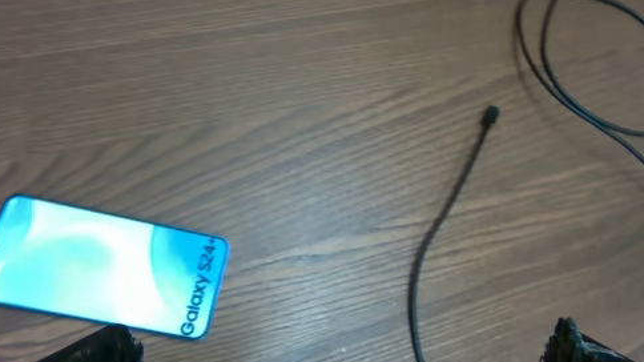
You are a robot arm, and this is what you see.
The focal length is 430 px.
Prompt: Depth of the spot at pixel (x=366, y=249) from the viewer?
Response: 14 inches

Prompt: The spot at pixel (x=71, y=39) closer than the spot at pixel (x=144, y=334)?
Response: no

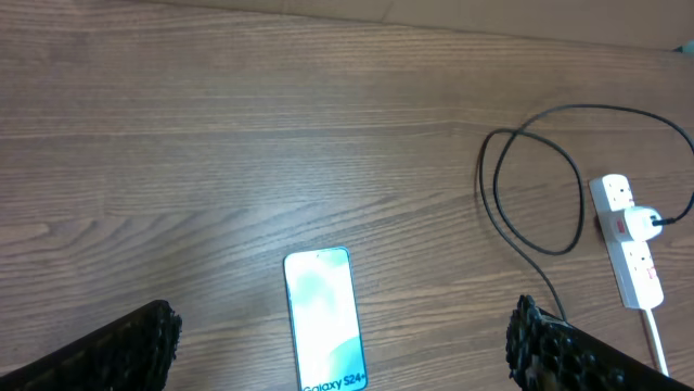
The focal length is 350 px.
Prompt: Depth of the spot at pixel (x=27, y=204) from the viewer?
Response: 13 inches

Prompt: The spot at pixel (x=624, y=92) closer than the spot at pixel (x=126, y=165)?
Response: no

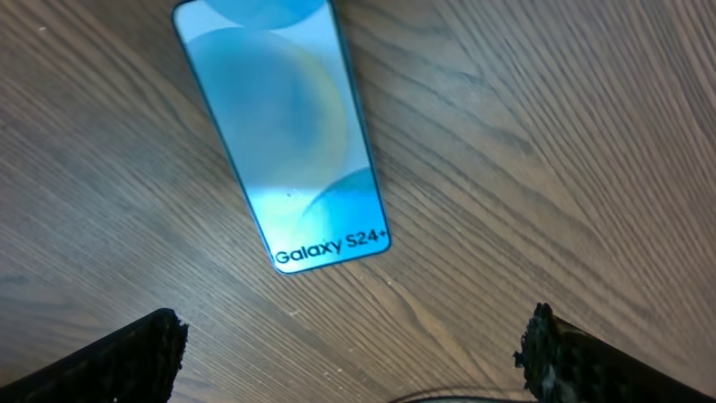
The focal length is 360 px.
Prompt: Depth of the spot at pixel (x=253, y=270) from the viewer?
Response: 9 inches

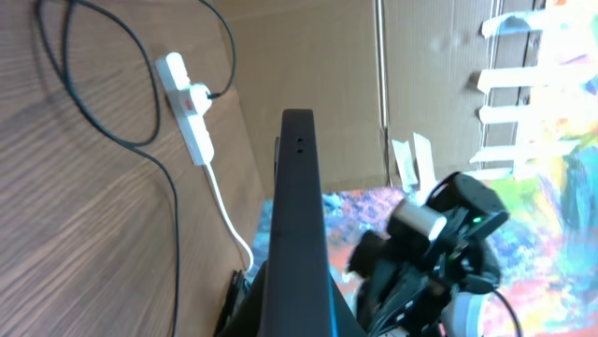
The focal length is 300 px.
Prompt: Depth of the spot at pixel (x=257, y=245) from the viewer?
Response: 49 inches

